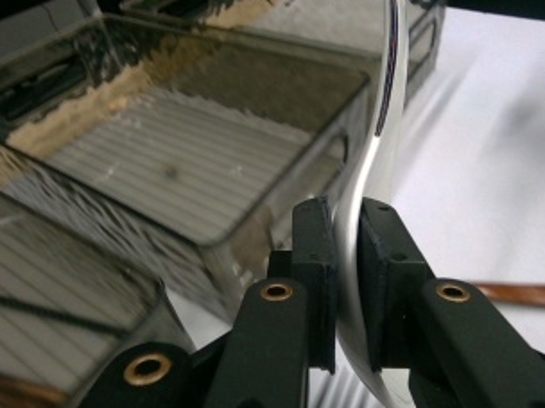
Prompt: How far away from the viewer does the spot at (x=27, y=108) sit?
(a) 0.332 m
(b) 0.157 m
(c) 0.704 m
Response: (a)

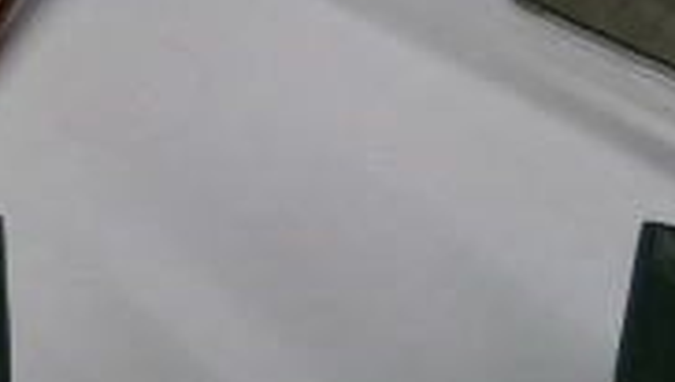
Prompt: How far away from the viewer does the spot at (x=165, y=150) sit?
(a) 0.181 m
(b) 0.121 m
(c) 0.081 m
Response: (a)

